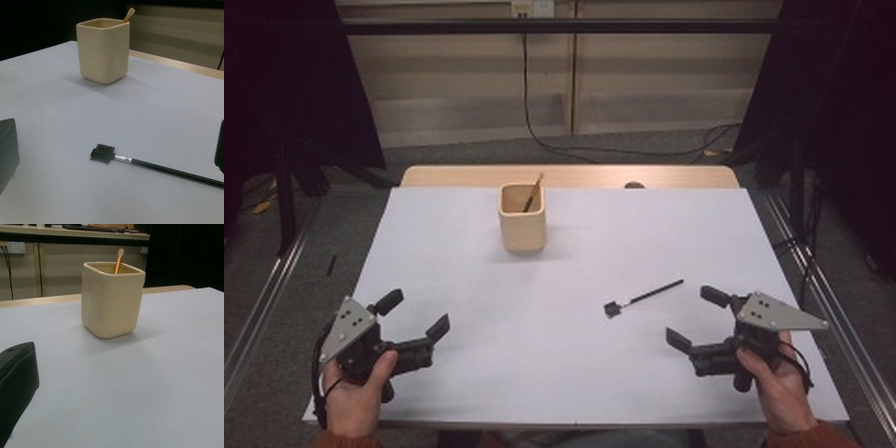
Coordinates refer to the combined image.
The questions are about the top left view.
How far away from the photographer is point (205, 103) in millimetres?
347

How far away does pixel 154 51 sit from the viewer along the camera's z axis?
5.404 ft

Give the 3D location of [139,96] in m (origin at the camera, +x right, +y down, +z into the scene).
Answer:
(0.049, -0.028, 0.369)

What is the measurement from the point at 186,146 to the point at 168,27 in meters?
1.43

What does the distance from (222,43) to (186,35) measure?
238 millimetres

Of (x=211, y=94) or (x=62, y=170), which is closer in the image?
(x=62, y=170)

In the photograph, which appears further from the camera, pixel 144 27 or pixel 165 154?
pixel 144 27

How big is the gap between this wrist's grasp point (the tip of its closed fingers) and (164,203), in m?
0.13

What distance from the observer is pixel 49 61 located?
20.90 inches

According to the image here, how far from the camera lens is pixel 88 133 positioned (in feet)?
0.93

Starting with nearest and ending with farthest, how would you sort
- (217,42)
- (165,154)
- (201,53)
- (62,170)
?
(62,170)
(165,154)
(217,42)
(201,53)

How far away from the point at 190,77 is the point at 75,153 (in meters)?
0.30

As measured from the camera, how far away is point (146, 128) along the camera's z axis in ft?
0.96

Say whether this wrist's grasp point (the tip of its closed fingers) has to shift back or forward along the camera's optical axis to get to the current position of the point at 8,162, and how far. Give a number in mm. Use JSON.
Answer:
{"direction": "back", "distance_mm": 35}

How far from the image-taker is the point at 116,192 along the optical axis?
207 millimetres

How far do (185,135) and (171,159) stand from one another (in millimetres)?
53

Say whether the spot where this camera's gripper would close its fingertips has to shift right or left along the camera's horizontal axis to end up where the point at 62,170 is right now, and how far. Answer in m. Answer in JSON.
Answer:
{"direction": "left", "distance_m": 0.058}

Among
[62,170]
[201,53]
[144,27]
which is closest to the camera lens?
[62,170]

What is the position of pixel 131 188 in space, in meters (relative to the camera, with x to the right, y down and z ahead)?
(0.019, 0.079, 0.211)

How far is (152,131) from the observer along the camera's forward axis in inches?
11.34

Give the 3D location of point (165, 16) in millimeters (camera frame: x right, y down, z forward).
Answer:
(380, -683, 1471)

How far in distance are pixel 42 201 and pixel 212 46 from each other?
1490 mm

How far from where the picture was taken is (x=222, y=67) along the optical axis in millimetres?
1413

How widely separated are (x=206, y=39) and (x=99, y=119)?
1.34m

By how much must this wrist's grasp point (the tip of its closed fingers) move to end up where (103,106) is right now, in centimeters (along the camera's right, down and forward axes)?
(-1.6, -1.5, 22.8)

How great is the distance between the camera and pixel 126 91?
1.255 feet

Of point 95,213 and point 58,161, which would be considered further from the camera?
point 58,161
